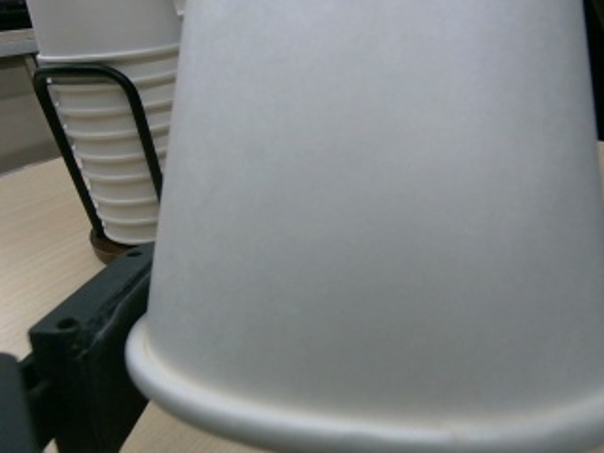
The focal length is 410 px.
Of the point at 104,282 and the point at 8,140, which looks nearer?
the point at 104,282

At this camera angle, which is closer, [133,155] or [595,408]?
[595,408]

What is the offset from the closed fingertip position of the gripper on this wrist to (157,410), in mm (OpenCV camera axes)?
(-81, 75, 74)

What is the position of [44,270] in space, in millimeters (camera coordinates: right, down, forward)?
(-181, 31, 297)

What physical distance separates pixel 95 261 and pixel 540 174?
0.307 meters

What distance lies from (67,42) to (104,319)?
22.3 centimetres

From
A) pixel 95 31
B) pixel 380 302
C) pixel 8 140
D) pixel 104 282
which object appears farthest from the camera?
pixel 8 140

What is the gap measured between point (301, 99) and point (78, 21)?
0.233 m

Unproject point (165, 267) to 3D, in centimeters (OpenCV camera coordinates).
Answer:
(-2.1, 0.6, 6.4)

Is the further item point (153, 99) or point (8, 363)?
point (153, 99)

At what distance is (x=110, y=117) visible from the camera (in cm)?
24.2

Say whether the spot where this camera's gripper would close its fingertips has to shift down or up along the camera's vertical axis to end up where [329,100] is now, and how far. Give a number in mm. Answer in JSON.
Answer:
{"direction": "up", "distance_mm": 23}

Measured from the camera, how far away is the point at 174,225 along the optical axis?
0.062 metres

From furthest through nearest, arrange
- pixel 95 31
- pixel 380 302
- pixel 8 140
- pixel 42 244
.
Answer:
pixel 8 140 → pixel 42 244 → pixel 95 31 → pixel 380 302

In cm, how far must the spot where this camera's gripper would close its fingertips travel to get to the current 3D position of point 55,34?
22.6

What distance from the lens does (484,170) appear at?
4.9 cm

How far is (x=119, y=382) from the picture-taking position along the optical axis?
7.1 centimetres

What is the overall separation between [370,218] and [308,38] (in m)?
0.023

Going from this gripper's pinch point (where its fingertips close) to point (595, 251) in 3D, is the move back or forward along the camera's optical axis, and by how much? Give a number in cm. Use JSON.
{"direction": "back", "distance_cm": 5.7}

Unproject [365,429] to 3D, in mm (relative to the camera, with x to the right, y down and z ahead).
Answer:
(8, 24, 48)

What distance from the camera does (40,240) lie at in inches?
13.25

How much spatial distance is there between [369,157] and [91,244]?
0.983 ft

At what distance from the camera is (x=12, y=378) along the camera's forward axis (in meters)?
0.061

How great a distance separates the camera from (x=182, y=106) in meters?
0.062

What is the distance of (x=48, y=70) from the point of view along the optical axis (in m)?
0.239

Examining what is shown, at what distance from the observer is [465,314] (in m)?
0.048
